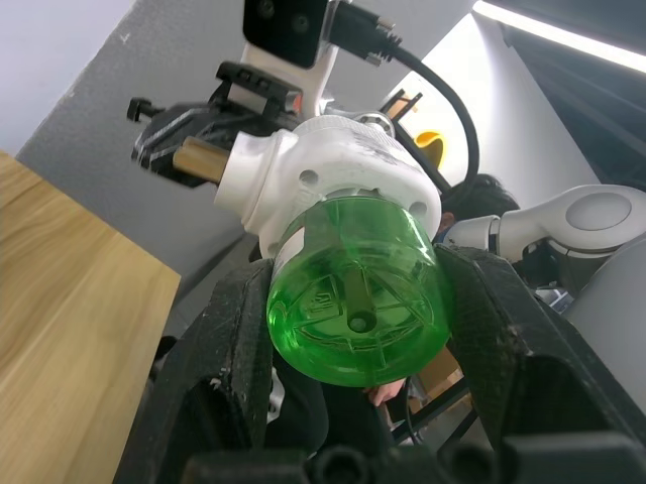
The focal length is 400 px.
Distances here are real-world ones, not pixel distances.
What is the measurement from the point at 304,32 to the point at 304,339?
0.138 meters

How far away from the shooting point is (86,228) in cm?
47.0

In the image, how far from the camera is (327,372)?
0.101m

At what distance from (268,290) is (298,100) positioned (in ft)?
0.421

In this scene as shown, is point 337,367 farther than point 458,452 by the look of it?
Yes

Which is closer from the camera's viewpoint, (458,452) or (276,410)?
(458,452)

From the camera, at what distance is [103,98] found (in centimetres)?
59.2

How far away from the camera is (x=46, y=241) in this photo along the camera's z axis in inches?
16.07

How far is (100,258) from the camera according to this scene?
0.451 metres

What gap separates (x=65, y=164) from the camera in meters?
0.622

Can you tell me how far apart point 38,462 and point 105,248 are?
0.256 meters

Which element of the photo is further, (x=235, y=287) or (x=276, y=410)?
(x=276, y=410)

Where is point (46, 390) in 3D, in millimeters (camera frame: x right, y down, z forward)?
(-209, 116, 303)

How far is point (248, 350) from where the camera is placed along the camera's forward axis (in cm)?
7.0

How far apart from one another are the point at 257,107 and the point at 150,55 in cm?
50.9

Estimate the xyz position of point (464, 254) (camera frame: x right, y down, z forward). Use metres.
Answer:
(0.033, 0.003, 0.090)

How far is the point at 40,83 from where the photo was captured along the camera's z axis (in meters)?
0.497

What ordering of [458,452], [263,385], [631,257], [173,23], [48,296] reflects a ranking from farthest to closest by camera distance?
[173,23] → [48,296] → [631,257] → [263,385] → [458,452]

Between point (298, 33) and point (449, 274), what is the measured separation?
5.30 inches

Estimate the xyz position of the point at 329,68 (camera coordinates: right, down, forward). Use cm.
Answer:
(0.5, -8.6, 19.8)

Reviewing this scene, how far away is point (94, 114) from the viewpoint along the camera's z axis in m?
0.598

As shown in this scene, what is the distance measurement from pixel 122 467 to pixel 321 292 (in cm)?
5.0

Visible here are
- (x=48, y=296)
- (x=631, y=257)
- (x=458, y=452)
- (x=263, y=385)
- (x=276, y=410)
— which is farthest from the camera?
(x=276, y=410)
